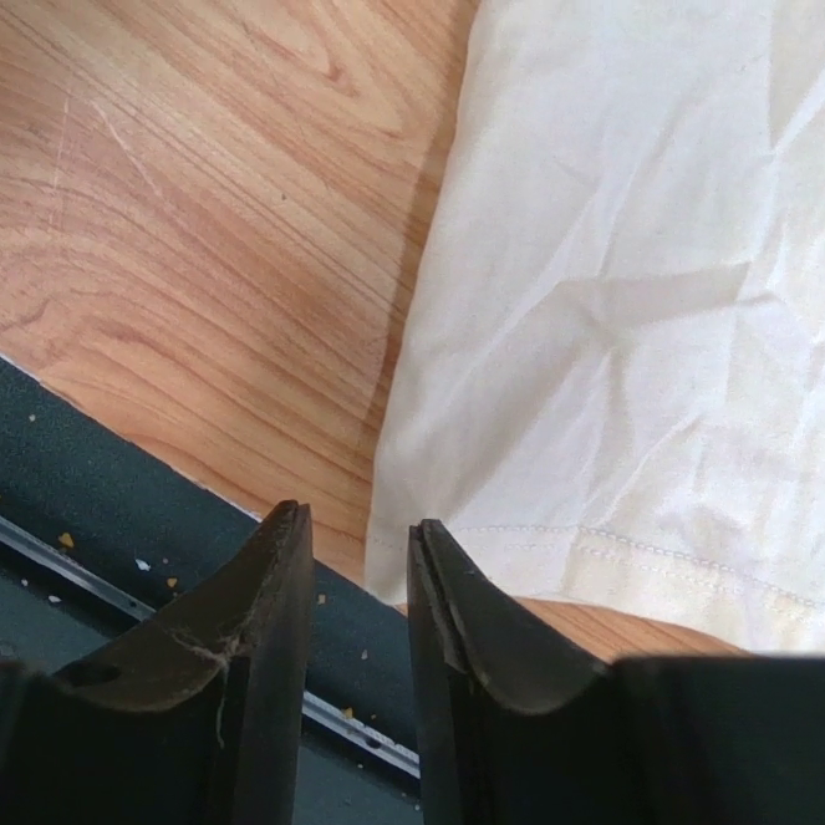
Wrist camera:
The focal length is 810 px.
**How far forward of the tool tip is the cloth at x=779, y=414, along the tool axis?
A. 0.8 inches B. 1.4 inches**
B

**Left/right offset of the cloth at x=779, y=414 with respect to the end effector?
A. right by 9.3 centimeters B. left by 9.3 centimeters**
A

